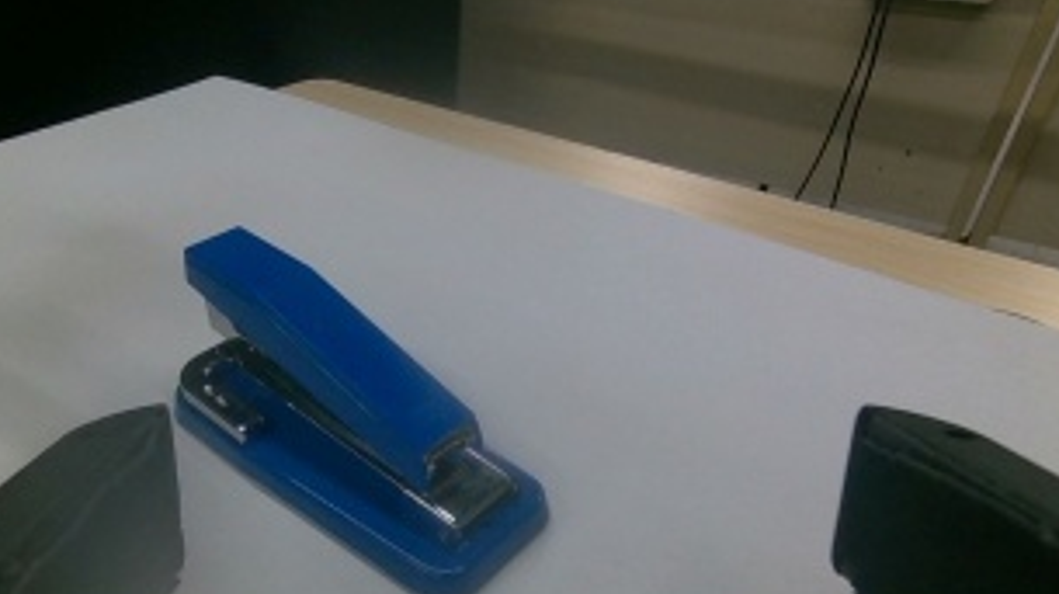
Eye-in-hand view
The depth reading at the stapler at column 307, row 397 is 9.2 inches.
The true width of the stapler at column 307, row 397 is 2.3 inches.
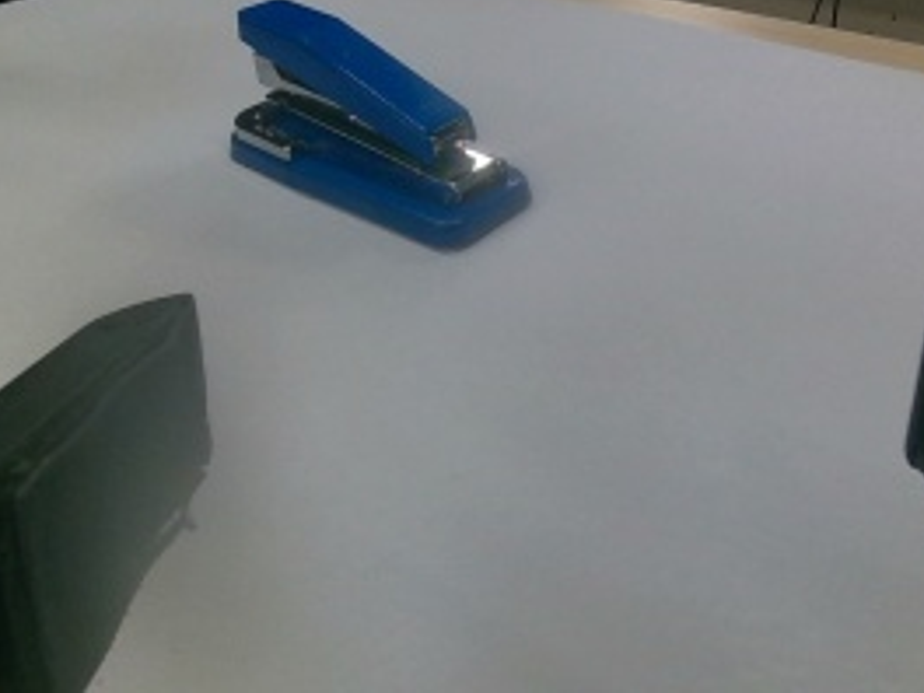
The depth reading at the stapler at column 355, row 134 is 11.4 inches.
